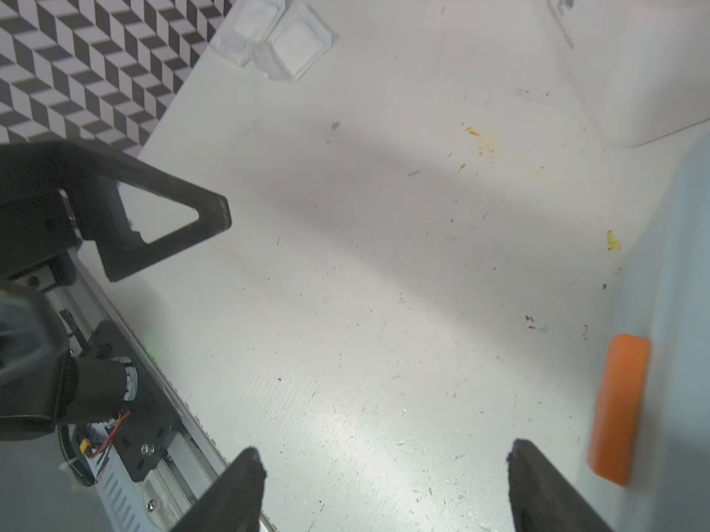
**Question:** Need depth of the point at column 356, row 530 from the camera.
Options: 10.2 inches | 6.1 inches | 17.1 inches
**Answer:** 10.2 inches

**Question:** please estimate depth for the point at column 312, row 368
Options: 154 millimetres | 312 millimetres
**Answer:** 312 millimetres

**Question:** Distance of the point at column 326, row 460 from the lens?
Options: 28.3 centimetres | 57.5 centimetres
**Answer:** 28.3 centimetres

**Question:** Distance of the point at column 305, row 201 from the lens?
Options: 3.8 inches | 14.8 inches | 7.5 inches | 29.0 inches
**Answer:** 14.8 inches

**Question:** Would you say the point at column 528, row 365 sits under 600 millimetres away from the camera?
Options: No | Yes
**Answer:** Yes

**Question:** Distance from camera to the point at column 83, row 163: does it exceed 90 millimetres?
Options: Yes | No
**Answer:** Yes

